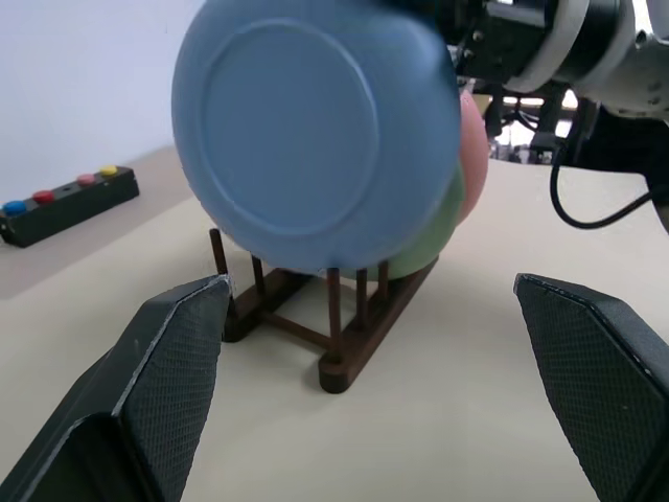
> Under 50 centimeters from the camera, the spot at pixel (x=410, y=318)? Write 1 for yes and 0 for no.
1
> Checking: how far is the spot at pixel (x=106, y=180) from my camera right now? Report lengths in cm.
55.4
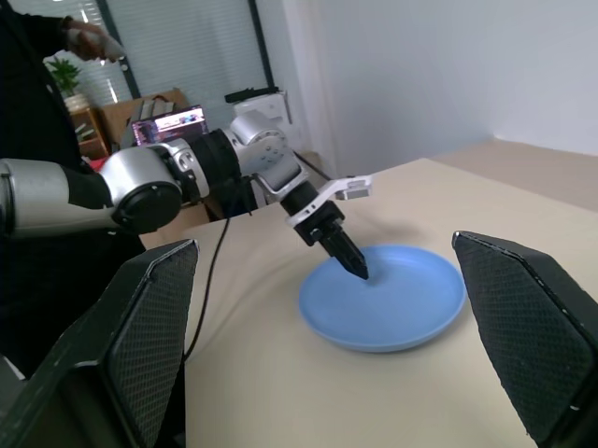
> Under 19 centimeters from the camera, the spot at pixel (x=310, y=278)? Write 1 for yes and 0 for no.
0
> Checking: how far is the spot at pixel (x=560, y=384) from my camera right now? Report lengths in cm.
6.3
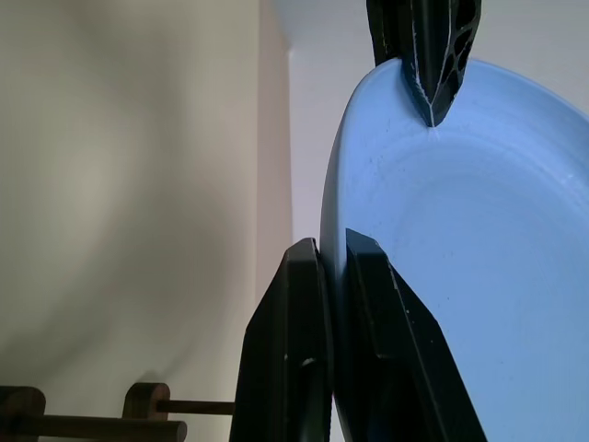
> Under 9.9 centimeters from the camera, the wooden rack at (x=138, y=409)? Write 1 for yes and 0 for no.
0
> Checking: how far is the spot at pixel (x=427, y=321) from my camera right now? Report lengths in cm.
6.6
